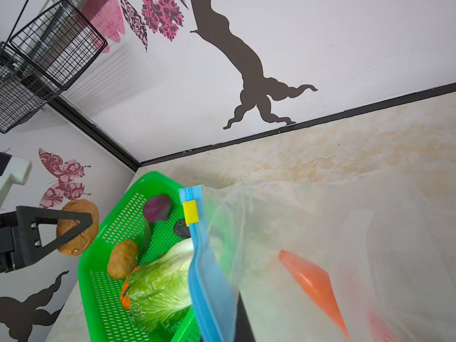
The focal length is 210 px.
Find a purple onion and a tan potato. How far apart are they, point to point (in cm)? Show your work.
Purple onion: pixel (156, 209), depth ≈ 50.0 cm
Tan potato: pixel (123, 262), depth ≈ 46.7 cm
Offset in the image plane ≈ 12.4 cm
Depth offset = 50.0 - 46.7 = 3.3 cm
Distance = √(offset in the image plane² + depth offset²) = √(12.4² + 3.3²) = 12.8 cm
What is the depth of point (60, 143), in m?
0.674
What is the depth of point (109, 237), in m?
0.521
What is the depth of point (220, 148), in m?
0.595
